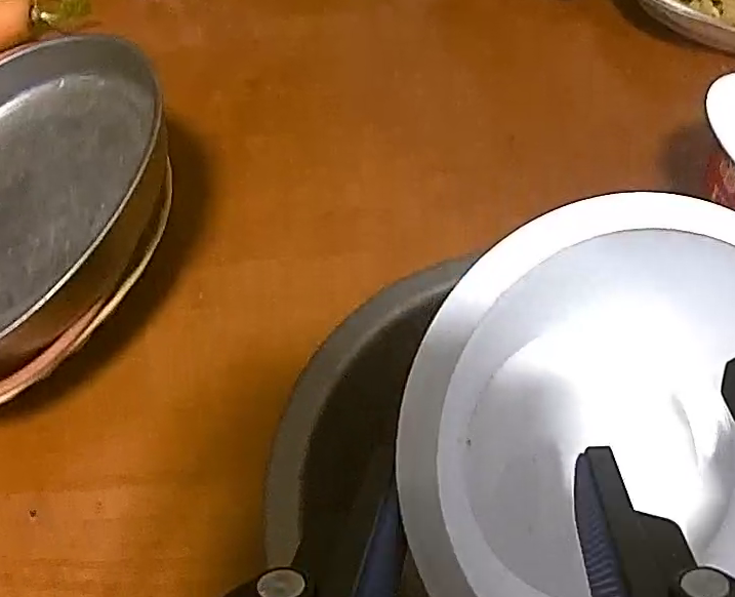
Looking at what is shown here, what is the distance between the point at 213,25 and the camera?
335mm

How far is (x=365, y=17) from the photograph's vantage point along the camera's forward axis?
34.4cm

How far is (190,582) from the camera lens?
6.27 inches

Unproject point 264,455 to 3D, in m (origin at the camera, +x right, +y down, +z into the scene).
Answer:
(-0.032, 0.046, 0.184)

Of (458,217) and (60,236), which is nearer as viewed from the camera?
(60,236)

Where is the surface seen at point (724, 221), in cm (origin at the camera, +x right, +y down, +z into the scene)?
(7.7, -1.7, 12.1)

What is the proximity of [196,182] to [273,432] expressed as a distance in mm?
118

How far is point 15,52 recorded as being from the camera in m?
0.22

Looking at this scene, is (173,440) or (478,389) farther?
(173,440)

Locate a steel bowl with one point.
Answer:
(641, 469)

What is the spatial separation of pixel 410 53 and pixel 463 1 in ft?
0.26

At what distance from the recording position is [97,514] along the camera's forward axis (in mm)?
170

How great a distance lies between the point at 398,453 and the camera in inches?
4.30

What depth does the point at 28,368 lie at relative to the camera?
0.16 m

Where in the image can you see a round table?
(323, 161)

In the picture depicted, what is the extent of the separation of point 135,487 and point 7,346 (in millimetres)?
57

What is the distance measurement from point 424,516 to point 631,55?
1.087 feet

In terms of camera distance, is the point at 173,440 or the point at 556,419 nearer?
the point at 556,419

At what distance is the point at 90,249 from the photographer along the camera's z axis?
157 millimetres
